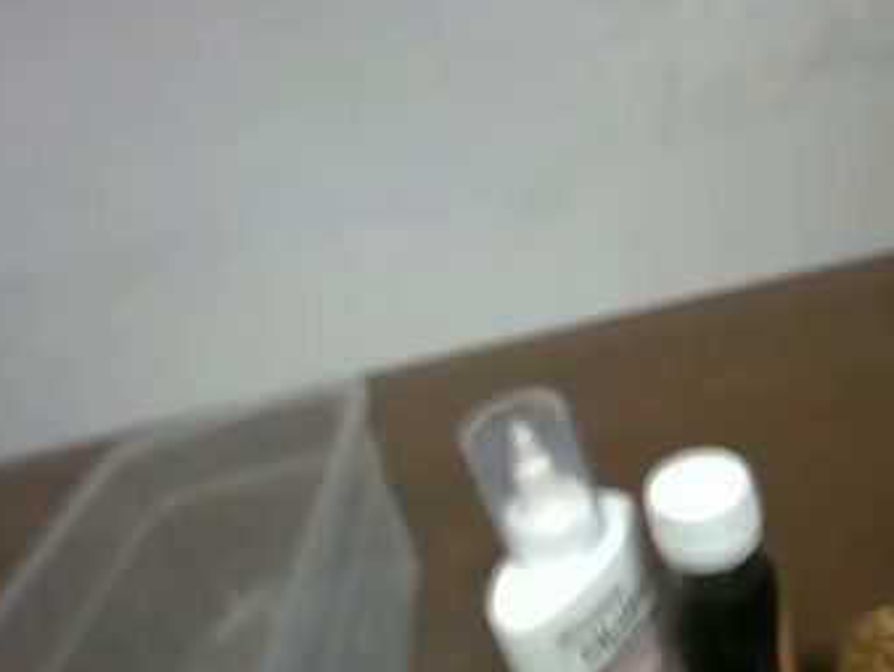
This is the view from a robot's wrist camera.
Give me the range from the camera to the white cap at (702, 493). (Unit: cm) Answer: 23.0 centimeters
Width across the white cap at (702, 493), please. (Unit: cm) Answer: 3.0 centimeters
